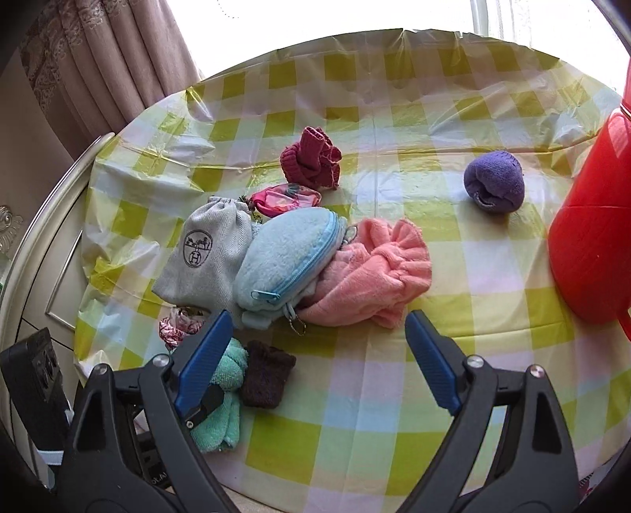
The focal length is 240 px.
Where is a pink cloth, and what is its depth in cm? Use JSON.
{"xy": [374, 284], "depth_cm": 15.1}
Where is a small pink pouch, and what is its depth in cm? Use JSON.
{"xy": [286, 197], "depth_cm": 25.2}
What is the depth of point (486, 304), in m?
0.161
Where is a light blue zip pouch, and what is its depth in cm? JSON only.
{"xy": [284, 260], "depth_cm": 16.4}
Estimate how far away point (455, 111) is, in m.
0.301
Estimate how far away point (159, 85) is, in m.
0.343
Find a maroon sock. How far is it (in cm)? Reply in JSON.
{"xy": [313, 160], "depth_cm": 26.4}
